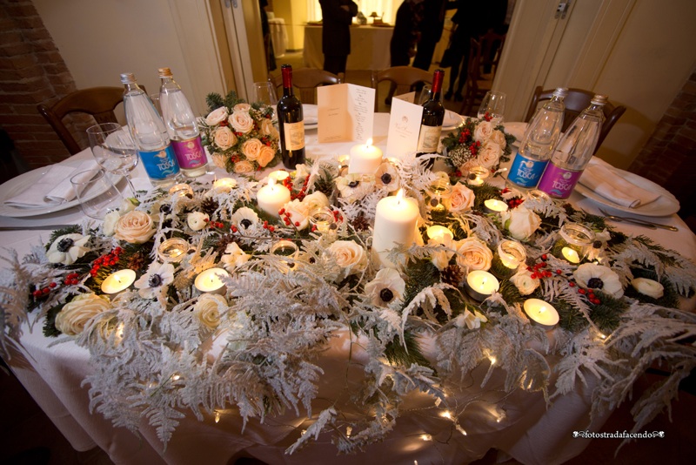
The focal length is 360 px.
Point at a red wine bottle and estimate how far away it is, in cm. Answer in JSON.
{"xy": [291, 123], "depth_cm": 95.2}
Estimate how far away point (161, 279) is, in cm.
66.5
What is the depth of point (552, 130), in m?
0.928
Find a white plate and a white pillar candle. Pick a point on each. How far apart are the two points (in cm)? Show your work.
White plate: at (645, 210), depth ≈ 89.3 cm
White pillar candle: at (394, 225), depth ≈ 64.2 cm
Offset across the image ≈ 65.5 cm
Depth offset = 89.3 - 64.2 = 25.1 cm
Total distance = √(offset across the image² + depth offset²) = √(65.5² + 25.1²) = 70.1 cm
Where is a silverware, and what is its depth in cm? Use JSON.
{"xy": [638, 221], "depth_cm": 88.0}
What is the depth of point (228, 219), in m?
0.792
